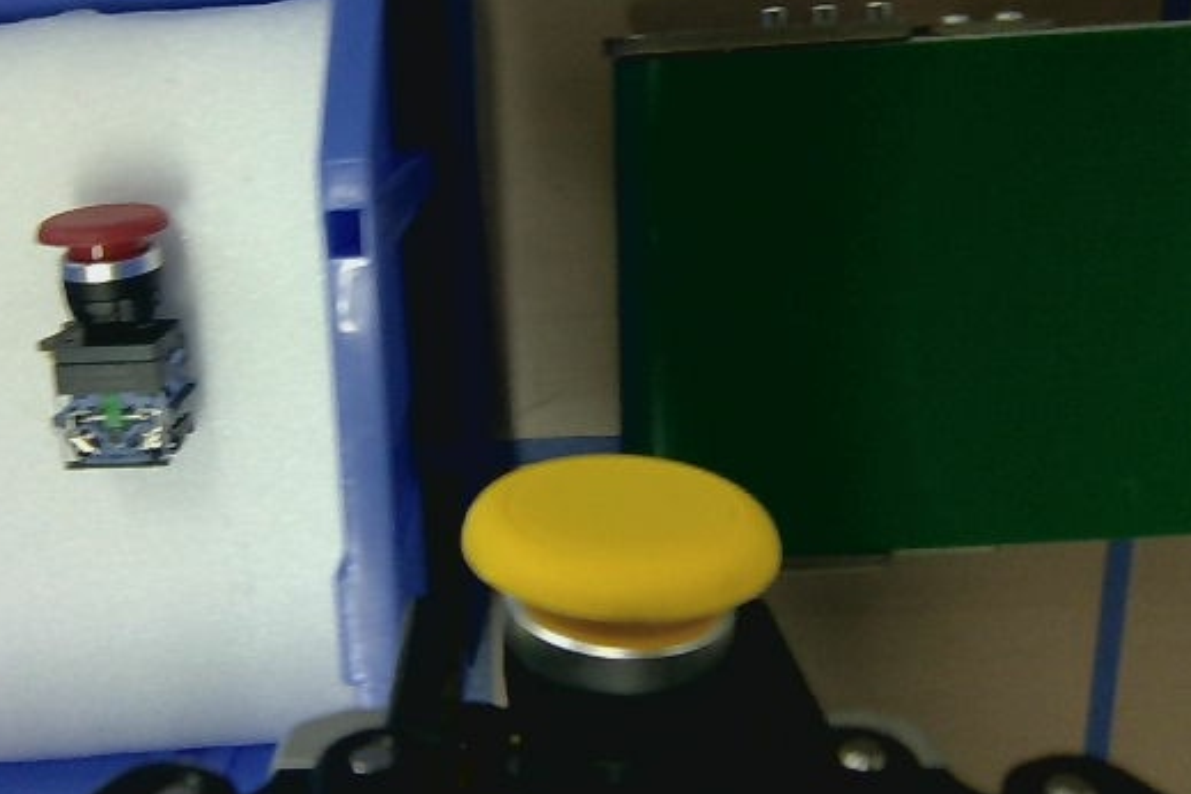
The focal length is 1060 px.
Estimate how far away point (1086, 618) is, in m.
0.402
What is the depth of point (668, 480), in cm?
15.6
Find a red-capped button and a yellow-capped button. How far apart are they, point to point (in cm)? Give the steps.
Red-capped button: pixel (97, 232), depth ≈ 30.9 cm
Yellow-capped button: pixel (623, 549), depth ≈ 13.8 cm
Difference across the image ≈ 14.4 cm
Depth difference = 30.9 - 13.8 = 17.1 cm
Straight-line distance = sqrt(difference across the image^2 + depth difference^2) = sqrt(14.4^2 + 17.1^2) = 22.4 cm
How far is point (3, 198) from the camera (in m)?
0.343
